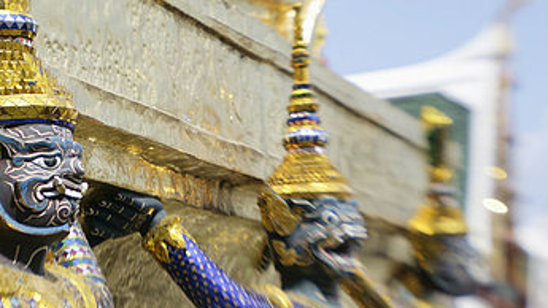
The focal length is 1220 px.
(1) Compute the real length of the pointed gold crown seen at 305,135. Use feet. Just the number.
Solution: 1.3
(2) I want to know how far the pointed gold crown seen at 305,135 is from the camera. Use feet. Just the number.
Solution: 8.4
